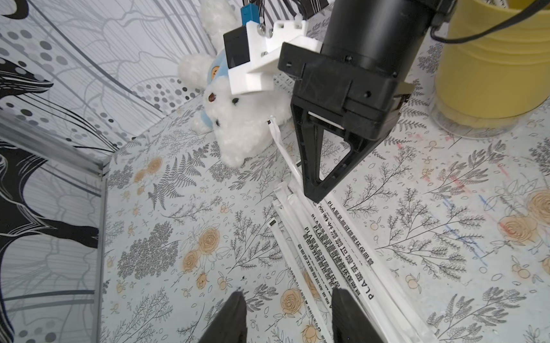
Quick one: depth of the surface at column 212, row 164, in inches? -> 16.7 inches.
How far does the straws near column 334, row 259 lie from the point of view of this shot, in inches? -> 10.2 inches.
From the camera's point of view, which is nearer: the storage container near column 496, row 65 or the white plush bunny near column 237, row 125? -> The storage container.
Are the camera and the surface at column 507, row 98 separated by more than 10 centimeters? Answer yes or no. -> Yes.
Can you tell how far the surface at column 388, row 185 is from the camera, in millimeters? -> 283 millimeters.
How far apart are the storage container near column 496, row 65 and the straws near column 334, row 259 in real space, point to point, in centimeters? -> 23.9 centimeters.
